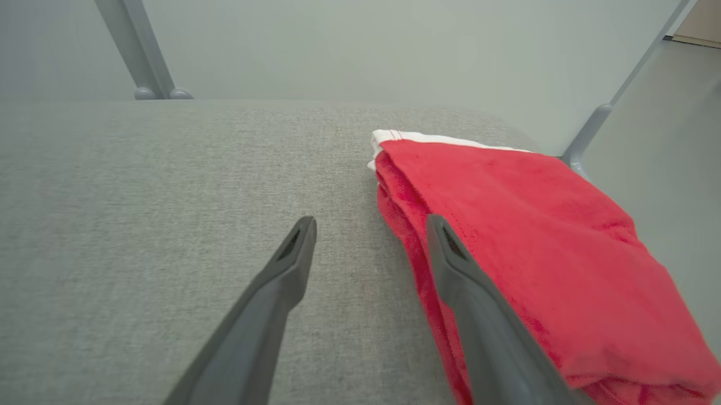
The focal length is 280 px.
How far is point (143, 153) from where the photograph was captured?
0.653 feet

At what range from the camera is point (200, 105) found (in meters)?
0.258

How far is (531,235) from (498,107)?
1.957 feet

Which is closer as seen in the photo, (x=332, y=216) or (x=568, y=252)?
(x=568, y=252)

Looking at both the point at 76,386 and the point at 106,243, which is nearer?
the point at 76,386

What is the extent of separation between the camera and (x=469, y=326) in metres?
0.072

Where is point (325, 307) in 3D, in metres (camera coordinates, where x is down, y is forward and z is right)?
(0.052, 0.138, -0.017)

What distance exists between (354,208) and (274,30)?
442 mm

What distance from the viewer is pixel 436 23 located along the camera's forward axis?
49.0 centimetres

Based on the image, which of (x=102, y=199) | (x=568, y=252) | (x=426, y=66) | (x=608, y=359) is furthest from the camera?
(x=426, y=66)

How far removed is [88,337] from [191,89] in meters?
0.544

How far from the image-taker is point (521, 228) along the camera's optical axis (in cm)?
13.3

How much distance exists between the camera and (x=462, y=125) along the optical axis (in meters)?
0.292

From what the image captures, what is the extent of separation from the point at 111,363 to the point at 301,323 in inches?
3.12

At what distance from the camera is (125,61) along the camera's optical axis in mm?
487

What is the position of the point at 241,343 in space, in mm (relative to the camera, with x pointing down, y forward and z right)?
(32, 62, -27)

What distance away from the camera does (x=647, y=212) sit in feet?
2.576

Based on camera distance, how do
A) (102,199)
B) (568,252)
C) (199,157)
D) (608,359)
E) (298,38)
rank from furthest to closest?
(298,38) → (199,157) → (102,199) → (568,252) → (608,359)

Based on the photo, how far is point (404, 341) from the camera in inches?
5.20

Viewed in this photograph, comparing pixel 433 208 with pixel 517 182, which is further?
pixel 517 182

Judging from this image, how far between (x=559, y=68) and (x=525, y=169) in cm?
55.5

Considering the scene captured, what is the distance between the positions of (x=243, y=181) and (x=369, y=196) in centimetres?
8.7

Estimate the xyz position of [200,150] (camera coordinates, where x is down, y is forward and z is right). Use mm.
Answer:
(-39, 208, -121)
